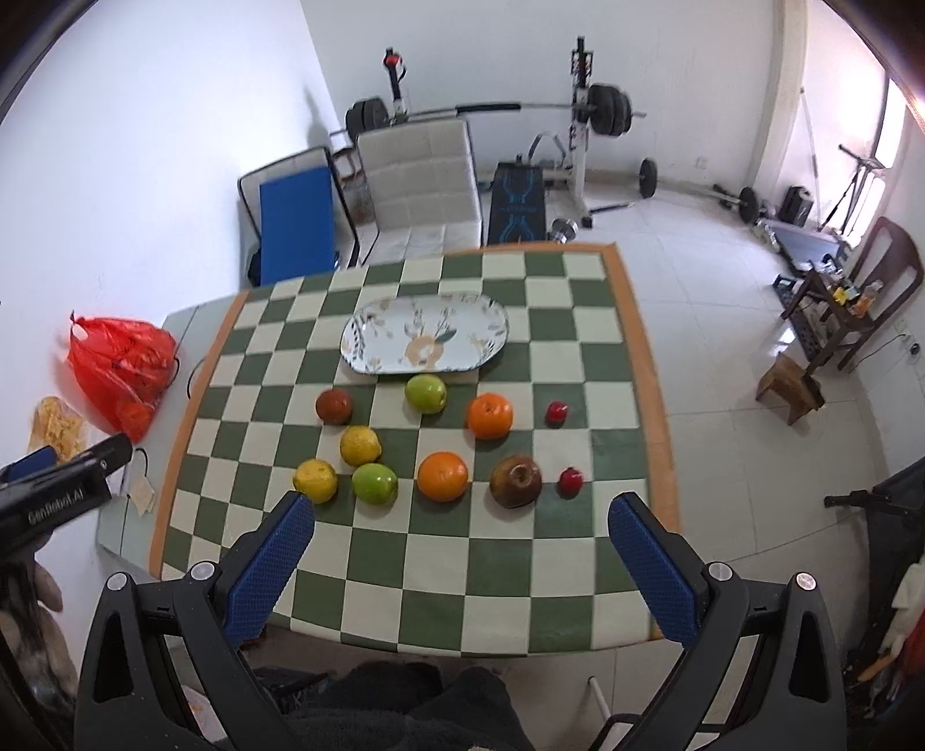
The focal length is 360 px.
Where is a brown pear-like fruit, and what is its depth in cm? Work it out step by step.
Pixel: (515, 483)
Opposite edges: (490, 487), (541, 475)
Size in pixels = sqrt((541 - 490)^2 + (487 - 475)^2) = 52 px
Actual size ≈ 6.3 cm
Depth = focal length * actual size / size in pixels = 360 * 6.3 / 52 = 43.6 cm
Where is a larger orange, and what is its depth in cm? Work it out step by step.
Pixel: (441, 473)
Opposite edges: (417, 472), (468, 481)
Size in pixels = sqrt((468 - 417)^2 + (481 - 472)^2) = 52 px
Actual size ≈ 6.5 cm
Depth = focal length * actual size / size in pixels = 360 * 6.5 / 52 = 45.0 cm
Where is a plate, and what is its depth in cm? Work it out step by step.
Pixel: (454, 332)
Opposite edges: (341, 338), (508, 329)
Size in pixels = sqrt((508 - 341)^2 + (338 - 329)^2) = 167 px
Actual size ≈ 28.3 cm
Depth = focal length * actual size / size in pixels = 360 * 28.3 / 167 = 61.0 cm
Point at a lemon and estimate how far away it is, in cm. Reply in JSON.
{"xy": [316, 478], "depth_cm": 44.0}
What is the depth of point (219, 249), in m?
1.003
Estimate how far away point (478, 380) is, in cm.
54.1
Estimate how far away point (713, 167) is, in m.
1.738
